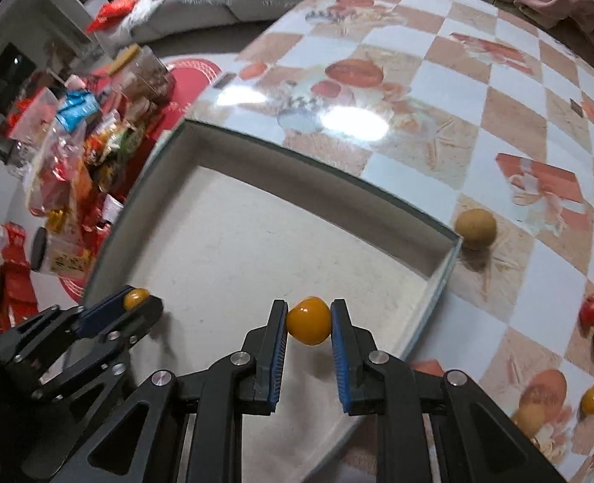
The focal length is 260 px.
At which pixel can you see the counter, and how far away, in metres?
(504, 93), 0.151 metres

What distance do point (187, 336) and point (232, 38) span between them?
161.6 cm

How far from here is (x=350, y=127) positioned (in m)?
0.178

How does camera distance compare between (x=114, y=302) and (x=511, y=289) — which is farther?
(x=114, y=302)

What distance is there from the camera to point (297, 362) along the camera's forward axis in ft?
0.467

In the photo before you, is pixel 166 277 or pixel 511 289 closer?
pixel 511 289

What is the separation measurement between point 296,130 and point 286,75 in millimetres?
75

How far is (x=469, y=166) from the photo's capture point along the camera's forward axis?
5.82 inches

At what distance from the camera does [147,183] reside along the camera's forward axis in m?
0.185

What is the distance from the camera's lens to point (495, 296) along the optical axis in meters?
0.124

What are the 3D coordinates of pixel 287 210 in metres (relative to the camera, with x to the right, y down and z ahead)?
(-0.006, -0.021, 0.171)

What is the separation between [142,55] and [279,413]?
751 mm

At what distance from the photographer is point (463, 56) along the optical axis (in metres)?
0.171

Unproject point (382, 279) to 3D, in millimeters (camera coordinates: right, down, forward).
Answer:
(50, 22, 145)

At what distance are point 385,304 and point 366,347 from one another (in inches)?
2.35

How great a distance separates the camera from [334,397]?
132 mm

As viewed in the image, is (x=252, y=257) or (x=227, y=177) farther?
(x=227, y=177)

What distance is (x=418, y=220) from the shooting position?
12.1 cm
